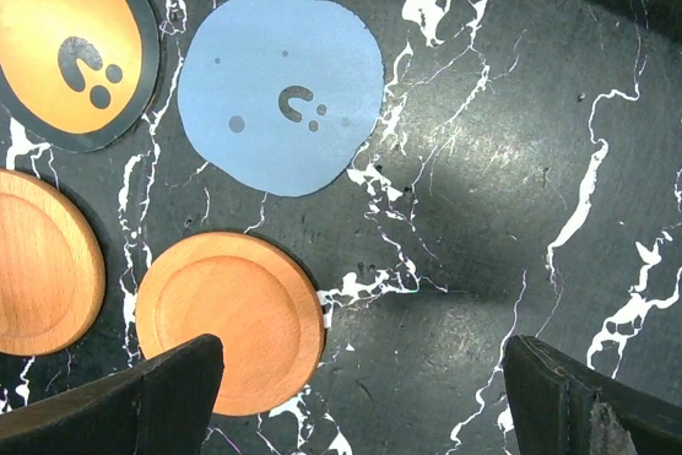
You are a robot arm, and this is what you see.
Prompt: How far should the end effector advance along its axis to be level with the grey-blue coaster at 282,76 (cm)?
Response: Roughly 11.7 cm.

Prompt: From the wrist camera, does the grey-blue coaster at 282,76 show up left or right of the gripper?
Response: Left, as far as I can tell.

